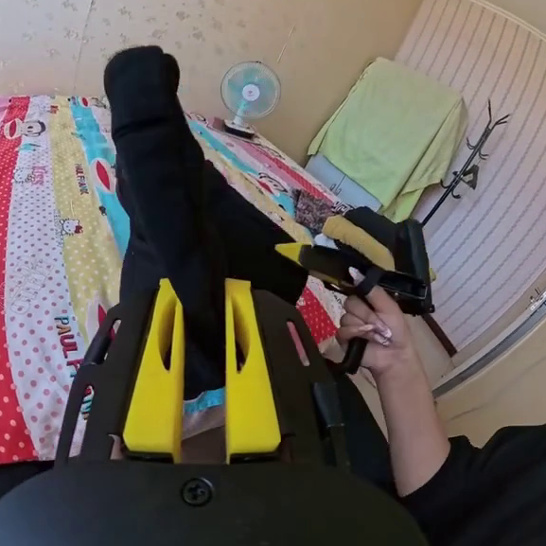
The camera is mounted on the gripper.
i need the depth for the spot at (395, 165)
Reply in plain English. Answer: 1734 mm.
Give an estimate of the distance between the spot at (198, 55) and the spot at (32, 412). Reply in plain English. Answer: They're about 1675 mm apart.
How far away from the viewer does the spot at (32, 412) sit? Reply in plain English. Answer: 200 mm, roughly.
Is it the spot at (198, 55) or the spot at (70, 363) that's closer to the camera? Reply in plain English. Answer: The spot at (70, 363), it seems.
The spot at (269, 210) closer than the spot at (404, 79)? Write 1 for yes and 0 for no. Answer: 1
